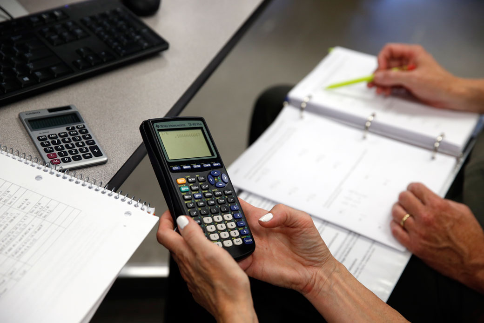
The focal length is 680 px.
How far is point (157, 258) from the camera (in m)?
1.395
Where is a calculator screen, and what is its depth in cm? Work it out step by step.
Position in the image: (185, 143)
Edge pixels: (161, 139), (209, 147)
Size in pixels = √((209 − 161)² + (147 − 139)²) = 49 px
Real size ≈ 5.7 cm
Depth = focal length × real size ÷ size in pixels = 680 × 5.7 ÷ 49 = 79.1 cm
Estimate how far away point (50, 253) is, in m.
0.665
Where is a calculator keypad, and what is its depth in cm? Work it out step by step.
Position in the image: (213, 205)
Edge pixels: (183, 166), (242, 243)
Size in pixels = √((242 − 183)² + (243 − 166)²) = 97 px
Real size ≈ 10.9 cm
Depth = focal length × real size ÷ size in pixels = 680 × 10.9 ÷ 97 = 76.4 cm
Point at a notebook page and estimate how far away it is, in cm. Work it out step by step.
Position in the image: (337, 171)
Edge pixels: (238, 158), (444, 192)
Size in pixels = √((444 − 238)² + (192 − 158)²) = 209 px
Real size ≈ 29.8 cm
Depth = focal length × real size ÷ size in pixels = 680 × 29.8 ÷ 209 = 97.0 cm
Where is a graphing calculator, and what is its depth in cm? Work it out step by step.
Position in the image: (197, 180)
Edge pixels: (157, 119), (245, 256)
Size in pixels = √((245 − 157)² + (256 − 119)²) = 163 px
Real size ≈ 18.6 cm
Depth = focal length × real size ÷ size in pixels = 680 × 18.6 ÷ 163 = 77.6 cm
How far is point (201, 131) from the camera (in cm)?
82.1
